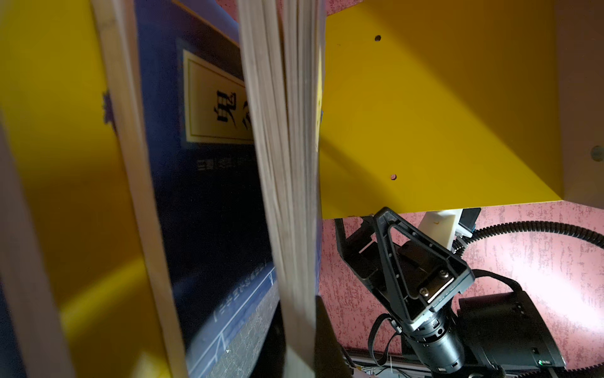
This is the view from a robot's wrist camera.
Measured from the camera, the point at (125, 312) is 67 millimetres away.
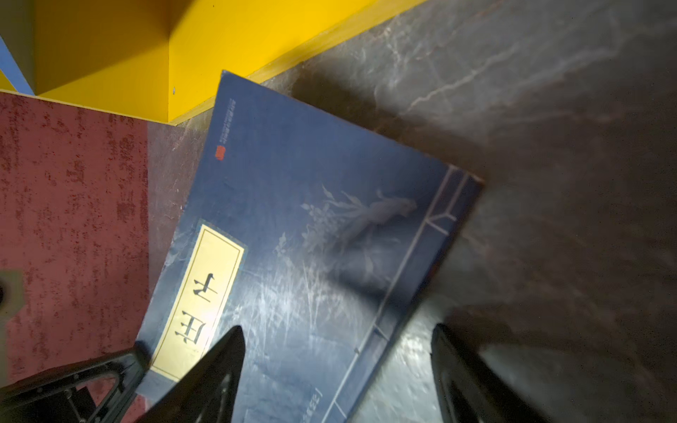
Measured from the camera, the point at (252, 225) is 127 millimetres away.
